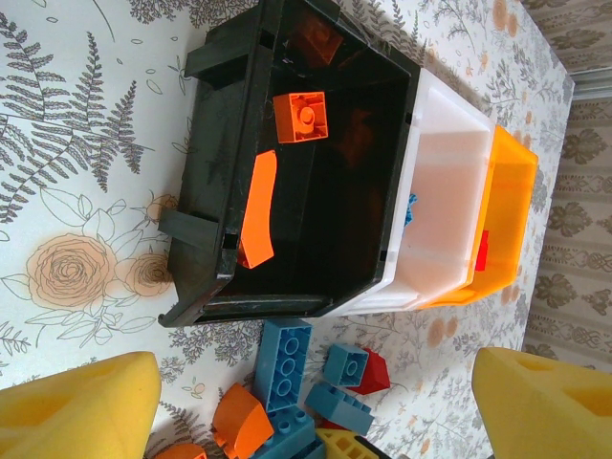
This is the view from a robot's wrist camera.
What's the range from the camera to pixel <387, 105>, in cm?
I'd say 24 cm.
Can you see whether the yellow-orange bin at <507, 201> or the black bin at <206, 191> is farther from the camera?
The more distant is the yellow-orange bin.
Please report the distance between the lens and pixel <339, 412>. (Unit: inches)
12 in from the camera.
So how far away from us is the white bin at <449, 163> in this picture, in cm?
The depth is 33 cm.
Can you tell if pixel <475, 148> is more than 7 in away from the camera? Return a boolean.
true
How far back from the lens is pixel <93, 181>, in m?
The camera is 0.19 m from pixel <93, 181>.
